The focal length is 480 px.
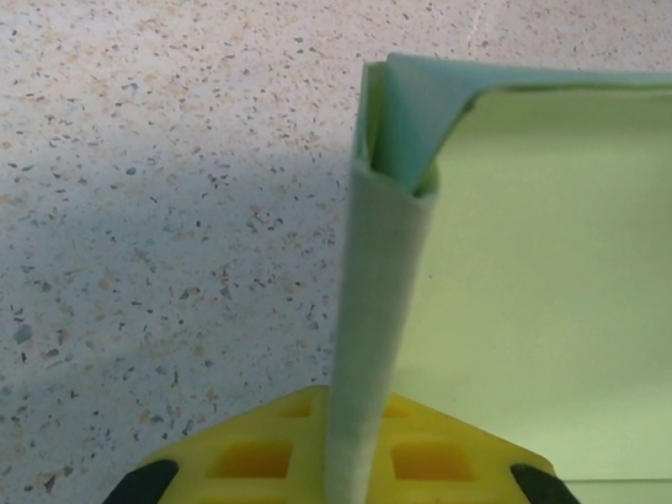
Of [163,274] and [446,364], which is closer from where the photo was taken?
[446,364]

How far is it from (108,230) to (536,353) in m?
0.127

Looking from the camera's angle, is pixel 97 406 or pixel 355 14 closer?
pixel 97 406

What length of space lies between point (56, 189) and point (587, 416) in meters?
0.166

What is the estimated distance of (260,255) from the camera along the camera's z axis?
158 mm

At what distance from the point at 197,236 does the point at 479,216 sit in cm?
10.2

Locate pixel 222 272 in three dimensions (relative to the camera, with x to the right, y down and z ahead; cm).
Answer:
(-3.6, 0.6, 15.1)

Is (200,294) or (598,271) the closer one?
(598,271)

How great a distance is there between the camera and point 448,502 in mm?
58

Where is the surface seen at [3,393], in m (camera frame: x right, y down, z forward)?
(-0.083, 0.035, 0.120)

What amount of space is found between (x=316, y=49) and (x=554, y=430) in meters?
0.188

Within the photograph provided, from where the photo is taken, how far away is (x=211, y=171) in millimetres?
172

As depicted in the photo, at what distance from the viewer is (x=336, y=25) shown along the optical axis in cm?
24.1

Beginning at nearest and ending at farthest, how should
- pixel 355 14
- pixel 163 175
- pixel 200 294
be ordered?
pixel 200 294 < pixel 163 175 < pixel 355 14

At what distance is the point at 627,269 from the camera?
0.295 ft

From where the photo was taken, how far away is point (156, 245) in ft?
0.496

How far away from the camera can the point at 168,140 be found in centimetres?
17.5

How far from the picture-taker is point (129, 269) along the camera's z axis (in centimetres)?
14.5

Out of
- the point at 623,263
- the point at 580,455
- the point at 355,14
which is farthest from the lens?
the point at 355,14

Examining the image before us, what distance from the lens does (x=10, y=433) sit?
0.379 ft

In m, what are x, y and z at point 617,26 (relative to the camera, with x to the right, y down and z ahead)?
(0.190, -0.153, 0.316)

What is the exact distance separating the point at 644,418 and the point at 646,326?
0.031 metres

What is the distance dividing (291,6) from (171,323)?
180 millimetres
